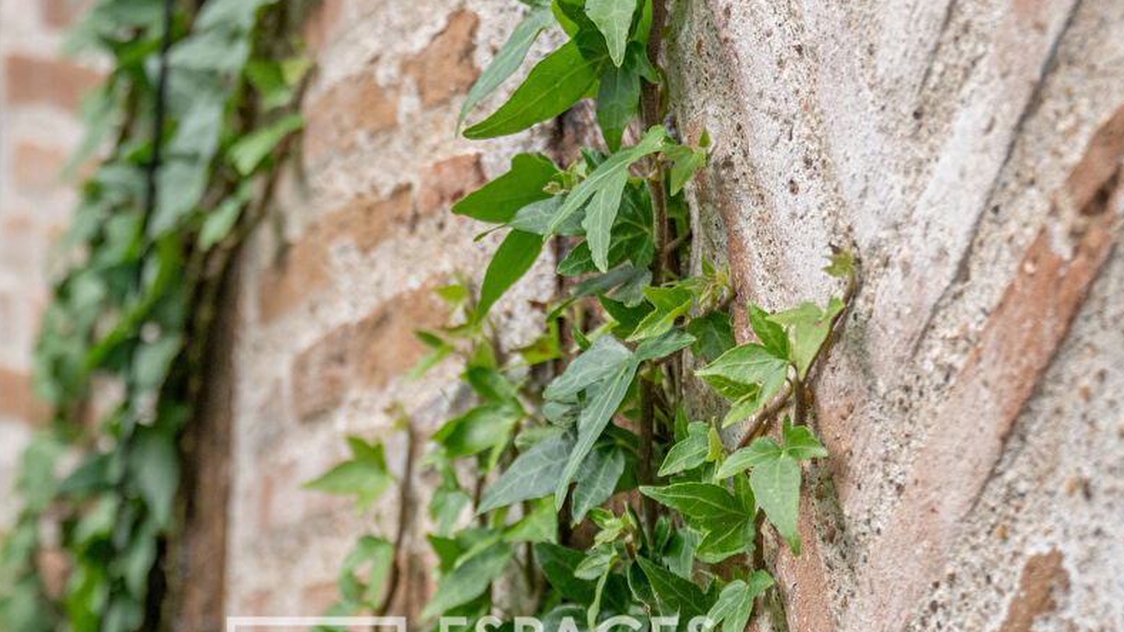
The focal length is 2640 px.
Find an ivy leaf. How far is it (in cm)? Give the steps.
Position in the image: (595, 394)
Opposite edges: (558, 490), (612, 337)
Apparent span = √((612 - 558)² + (490 - 337)²) = 162 px
Real span ≈ 4.6 cm
Depth = focal length · real span / apparent span = 2640 · 4.6 / 162 = 75.0 cm
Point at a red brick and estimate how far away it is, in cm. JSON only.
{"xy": [1013, 64], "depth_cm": 66.3}
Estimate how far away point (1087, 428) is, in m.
0.651
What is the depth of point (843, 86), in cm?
70.9
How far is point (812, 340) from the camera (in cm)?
71.2
